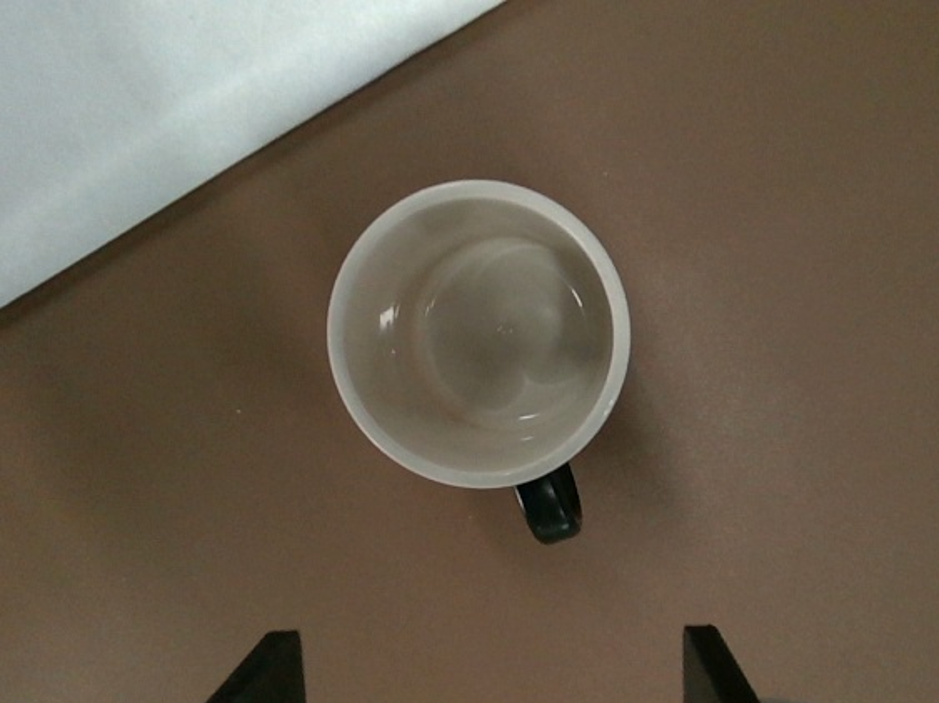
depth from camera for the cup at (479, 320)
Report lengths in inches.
11.4 in
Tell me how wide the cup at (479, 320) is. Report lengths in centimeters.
9.7 cm
